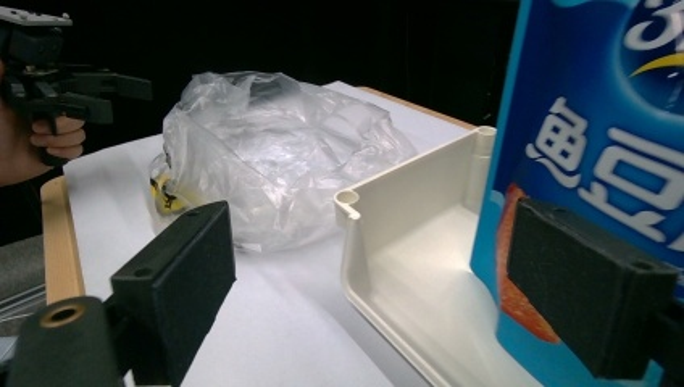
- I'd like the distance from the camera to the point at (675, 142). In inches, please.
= 5.4
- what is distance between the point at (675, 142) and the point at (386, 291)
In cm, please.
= 20.3
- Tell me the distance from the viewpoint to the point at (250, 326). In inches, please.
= 10.5
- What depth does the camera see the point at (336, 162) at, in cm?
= 42.4
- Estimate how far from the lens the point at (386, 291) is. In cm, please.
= 28.6
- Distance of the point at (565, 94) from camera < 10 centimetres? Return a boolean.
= False
